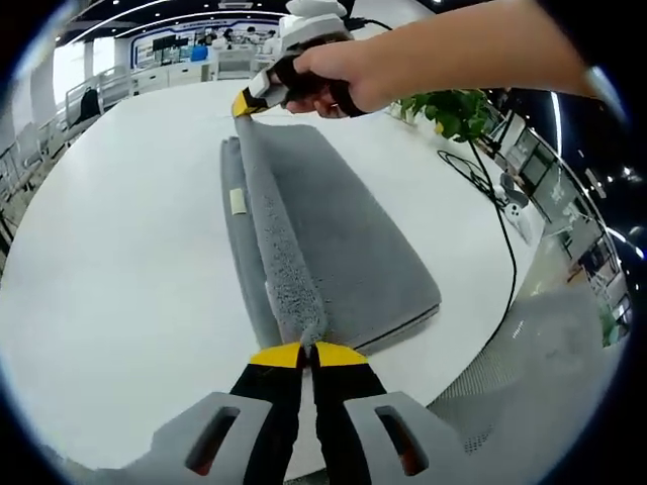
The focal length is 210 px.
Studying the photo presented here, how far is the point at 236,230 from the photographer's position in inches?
7.75

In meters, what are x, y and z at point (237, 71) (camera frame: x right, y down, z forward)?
(-0.906, -1.997, 1.709)

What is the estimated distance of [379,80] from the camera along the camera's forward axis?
12.6 centimetres

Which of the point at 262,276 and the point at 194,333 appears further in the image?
the point at 262,276

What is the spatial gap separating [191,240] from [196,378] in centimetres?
12.7

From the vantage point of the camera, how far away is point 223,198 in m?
0.227

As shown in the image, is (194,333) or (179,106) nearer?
(194,333)

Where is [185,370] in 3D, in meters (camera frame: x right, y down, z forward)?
(-0.095, 0.091, 0.115)

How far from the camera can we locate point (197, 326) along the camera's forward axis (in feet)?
0.455

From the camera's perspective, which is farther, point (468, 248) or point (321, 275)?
point (468, 248)

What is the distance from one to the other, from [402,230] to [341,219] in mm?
96

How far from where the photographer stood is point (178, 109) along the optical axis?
0.400m

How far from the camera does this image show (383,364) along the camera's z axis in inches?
6.05

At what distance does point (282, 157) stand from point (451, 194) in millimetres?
365

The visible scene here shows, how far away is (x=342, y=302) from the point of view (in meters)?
0.168

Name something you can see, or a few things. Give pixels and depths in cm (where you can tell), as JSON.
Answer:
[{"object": "black cable", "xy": [504, 231]}, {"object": "grey towel", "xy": [345, 244], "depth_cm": 20.7}, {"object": "white table", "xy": [111, 274]}, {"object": "small white label", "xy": [238, 202], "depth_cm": 22.0}, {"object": "potted plant", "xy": [455, 111], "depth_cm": 49.3}]

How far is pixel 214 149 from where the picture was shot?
0.956 feet

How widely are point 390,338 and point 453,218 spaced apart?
0.910ft
